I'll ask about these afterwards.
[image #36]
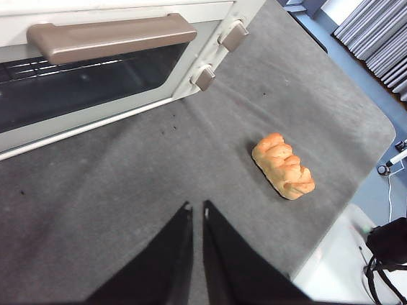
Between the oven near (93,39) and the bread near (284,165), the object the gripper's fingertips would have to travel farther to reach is the bread.
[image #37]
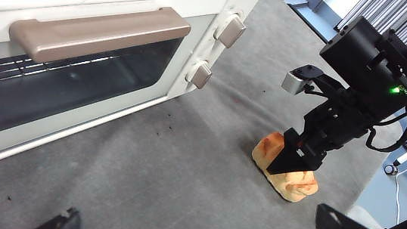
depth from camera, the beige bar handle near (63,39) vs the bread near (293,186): closer
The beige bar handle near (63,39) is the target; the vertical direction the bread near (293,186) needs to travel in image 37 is up.
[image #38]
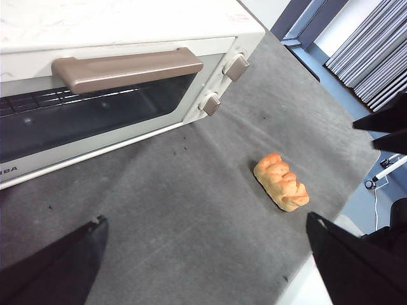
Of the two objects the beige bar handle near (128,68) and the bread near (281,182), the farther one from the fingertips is the bread.
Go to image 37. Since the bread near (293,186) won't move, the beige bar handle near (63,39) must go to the right in the image to meet it.
